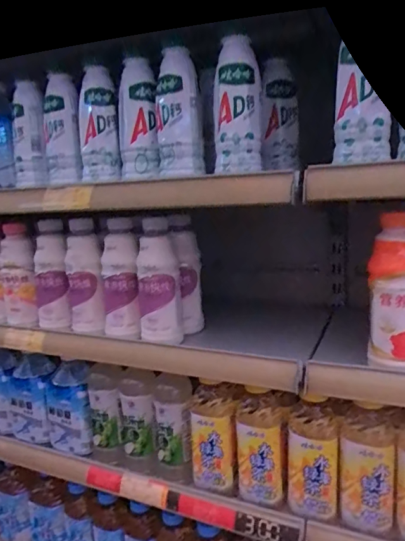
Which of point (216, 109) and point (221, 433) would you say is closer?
point (216, 109)

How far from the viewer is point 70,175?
0.681 metres

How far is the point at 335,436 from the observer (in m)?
0.571

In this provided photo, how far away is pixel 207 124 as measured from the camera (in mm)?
581

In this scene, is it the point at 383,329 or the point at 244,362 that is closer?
the point at 383,329

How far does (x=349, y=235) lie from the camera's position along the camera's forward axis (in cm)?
80.1

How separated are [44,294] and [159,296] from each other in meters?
0.219

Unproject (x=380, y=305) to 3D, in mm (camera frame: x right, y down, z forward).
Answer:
(214, 42, 512)

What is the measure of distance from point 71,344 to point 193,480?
0.946 ft

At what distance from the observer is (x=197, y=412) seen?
64.7 centimetres

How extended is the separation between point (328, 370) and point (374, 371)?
55 mm

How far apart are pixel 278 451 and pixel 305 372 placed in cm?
14.5

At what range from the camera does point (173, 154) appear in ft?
1.887

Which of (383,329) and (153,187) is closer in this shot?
(383,329)

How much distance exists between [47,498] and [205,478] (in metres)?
0.384

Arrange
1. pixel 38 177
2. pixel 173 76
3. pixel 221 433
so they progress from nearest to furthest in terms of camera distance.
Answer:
pixel 173 76 → pixel 221 433 → pixel 38 177

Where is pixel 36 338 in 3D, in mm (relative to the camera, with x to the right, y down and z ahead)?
(-281, 115, 718)

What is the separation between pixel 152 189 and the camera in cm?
61.0

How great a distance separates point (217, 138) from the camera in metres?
0.558

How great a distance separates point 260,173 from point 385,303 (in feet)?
0.733

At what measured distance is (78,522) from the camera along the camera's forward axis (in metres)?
0.812

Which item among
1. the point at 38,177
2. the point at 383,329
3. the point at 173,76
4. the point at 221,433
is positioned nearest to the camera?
the point at 383,329

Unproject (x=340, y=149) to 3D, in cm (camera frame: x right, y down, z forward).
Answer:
(16.2, -14.3, 50.0)
